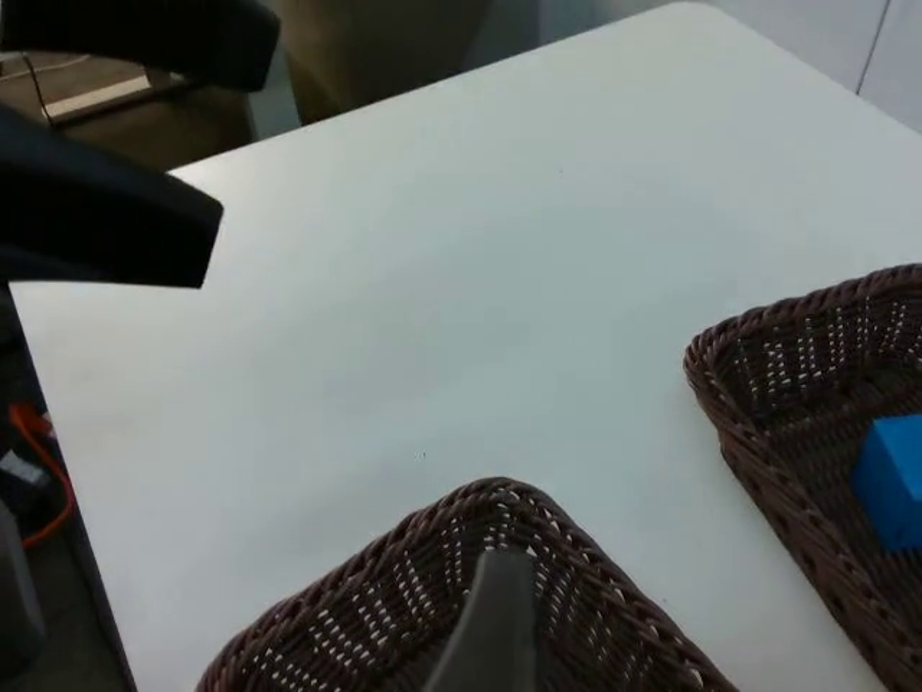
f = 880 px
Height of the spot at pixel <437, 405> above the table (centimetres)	0
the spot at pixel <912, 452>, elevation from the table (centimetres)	7
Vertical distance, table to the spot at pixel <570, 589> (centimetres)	4
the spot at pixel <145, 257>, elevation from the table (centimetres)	30
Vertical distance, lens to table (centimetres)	44
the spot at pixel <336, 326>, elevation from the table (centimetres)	0
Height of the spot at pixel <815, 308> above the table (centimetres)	7
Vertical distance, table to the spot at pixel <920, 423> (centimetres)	7
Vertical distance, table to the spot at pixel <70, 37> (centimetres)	34
